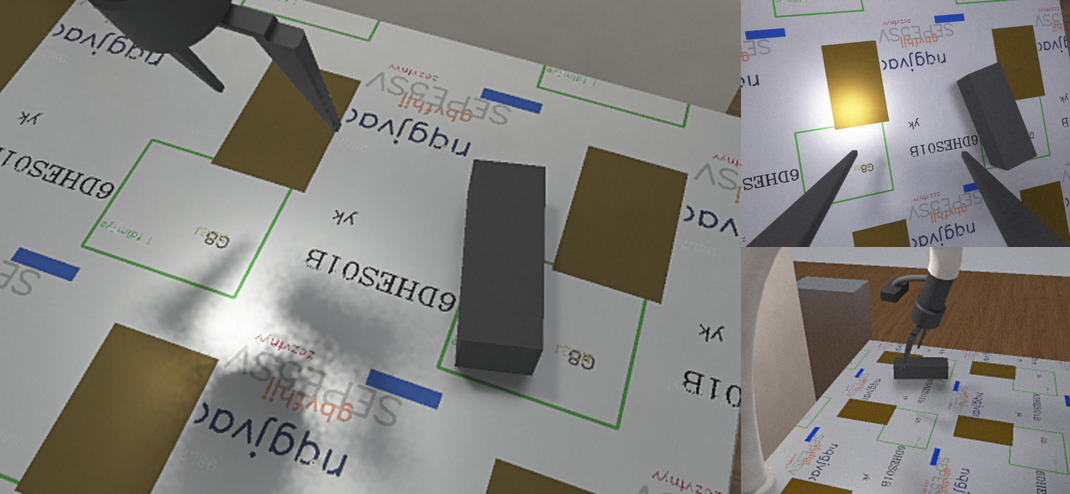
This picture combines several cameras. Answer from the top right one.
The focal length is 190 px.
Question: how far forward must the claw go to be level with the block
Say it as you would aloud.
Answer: thirteen centimetres

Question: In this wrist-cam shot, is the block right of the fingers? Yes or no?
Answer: yes

